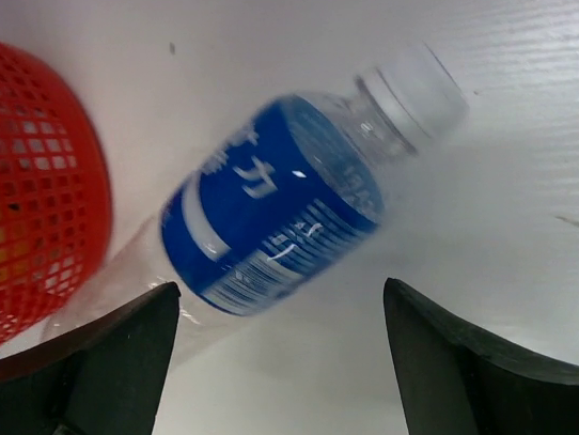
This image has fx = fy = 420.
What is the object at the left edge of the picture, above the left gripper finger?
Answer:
It is a red plastic basket or container with a grid of holes in its side.
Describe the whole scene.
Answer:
A clear plastic bottle with a blue label and a white cap lies on its side on a pale surface. A red perforated container is at the left, and two dark gripper fingers reach in from the bottom corners.
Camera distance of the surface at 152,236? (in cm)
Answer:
roughly 24 centimeters
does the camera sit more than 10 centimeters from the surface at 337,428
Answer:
yes
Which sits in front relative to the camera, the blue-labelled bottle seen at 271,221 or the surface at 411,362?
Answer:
the surface at 411,362
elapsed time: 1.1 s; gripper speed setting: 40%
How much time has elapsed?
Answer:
The elapsed time is 1.1 s.
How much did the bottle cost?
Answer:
I can't tell the bottle's price from the photo.
